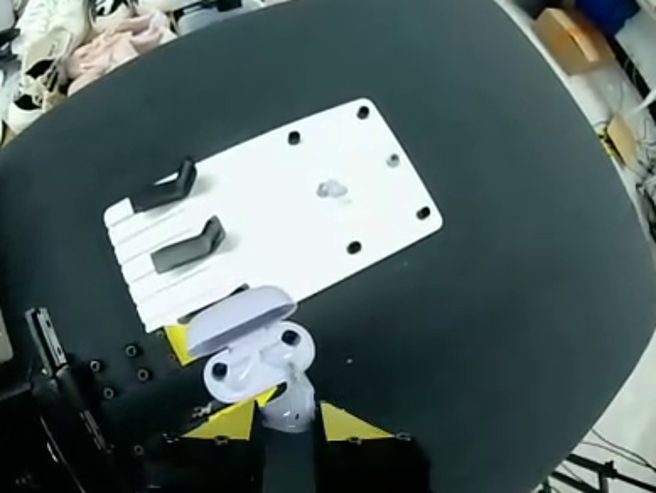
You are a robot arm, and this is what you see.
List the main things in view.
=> There is a dark table with a white board holding black pieces, an open pale lavender earbud case, a black gripper with yellow tips, shoes at the upper left, and a cardboard box at the upper right.
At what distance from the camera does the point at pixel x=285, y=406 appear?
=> 11.1cm
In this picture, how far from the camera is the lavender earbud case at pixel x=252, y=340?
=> 14.3cm
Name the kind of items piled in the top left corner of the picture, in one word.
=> Shoes
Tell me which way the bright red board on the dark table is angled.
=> The board on the dark table is white, not red, and it is tilted so its right end sits higher than its left.
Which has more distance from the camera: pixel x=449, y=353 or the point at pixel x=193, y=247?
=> pixel x=449, y=353
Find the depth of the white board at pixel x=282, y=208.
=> 32.3cm
